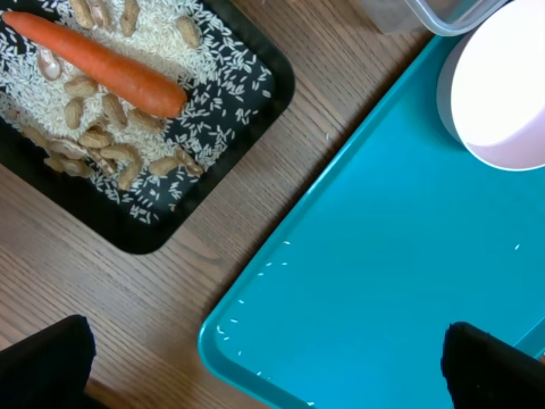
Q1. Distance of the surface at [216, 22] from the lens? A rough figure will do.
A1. about 27 centimetres

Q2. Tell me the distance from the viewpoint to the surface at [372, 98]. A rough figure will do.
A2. about 30 centimetres

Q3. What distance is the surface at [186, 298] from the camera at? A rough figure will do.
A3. about 34 centimetres

